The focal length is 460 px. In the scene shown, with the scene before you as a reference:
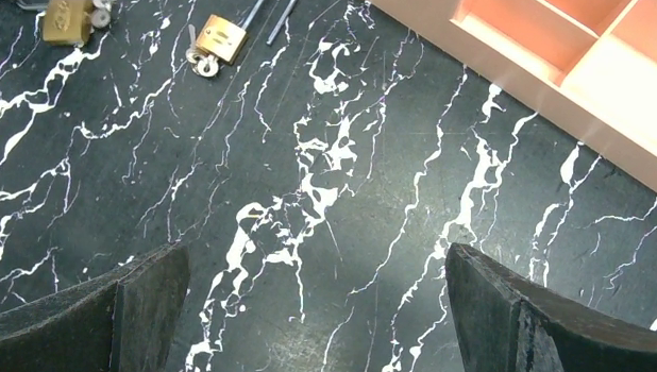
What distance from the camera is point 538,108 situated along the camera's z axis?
0.318 meters

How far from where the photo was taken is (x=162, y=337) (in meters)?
0.127

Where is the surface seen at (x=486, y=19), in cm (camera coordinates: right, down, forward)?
(11.0, -11.6, 32.0)

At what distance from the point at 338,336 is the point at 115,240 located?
0.176 metres

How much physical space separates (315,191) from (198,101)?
0.112 meters

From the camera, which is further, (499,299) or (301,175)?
(301,175)

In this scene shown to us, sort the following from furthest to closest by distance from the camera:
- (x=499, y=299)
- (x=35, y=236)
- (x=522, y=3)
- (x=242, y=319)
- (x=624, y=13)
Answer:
(x=35, y=236)
(x=242, y=319)
(x=522, y=3)
(x=624, y=13)
(x=499, y=299)

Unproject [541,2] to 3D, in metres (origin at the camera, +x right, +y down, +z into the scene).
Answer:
(0.127, -0.109, 0.273)

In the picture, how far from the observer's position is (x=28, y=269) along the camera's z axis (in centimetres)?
34.1

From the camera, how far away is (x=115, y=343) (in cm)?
10.1

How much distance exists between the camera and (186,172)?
0.341m

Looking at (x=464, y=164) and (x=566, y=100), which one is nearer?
(x=566, y=100)

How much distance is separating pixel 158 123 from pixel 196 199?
0.065 metres

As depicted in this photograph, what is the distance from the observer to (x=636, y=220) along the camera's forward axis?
12.13 inches

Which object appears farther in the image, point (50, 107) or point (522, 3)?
point (50, 107)

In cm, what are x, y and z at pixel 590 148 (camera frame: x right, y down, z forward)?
(18.4, -2.6, 31.7)

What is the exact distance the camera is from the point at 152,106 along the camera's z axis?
350 millimetres

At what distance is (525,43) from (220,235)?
0.824ft

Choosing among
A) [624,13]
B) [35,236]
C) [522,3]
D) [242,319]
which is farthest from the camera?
[35,236]

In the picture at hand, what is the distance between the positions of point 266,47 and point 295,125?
0.065 meters

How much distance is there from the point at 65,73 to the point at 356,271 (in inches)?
10.60

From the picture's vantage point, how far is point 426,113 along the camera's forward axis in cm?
33.1

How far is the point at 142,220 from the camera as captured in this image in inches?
13.32
